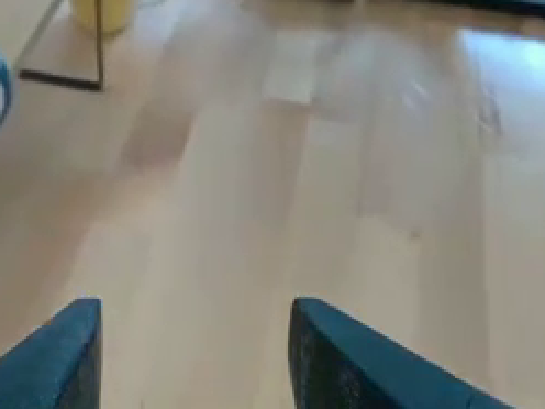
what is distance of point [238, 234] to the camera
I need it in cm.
52.9
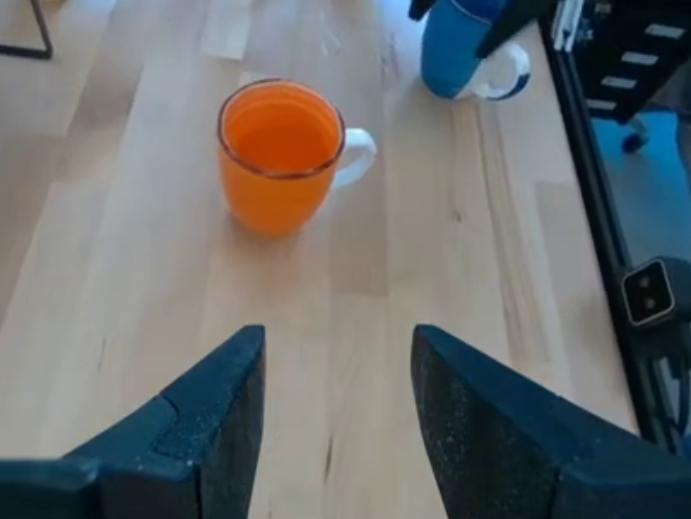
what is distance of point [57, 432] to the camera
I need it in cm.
34.3
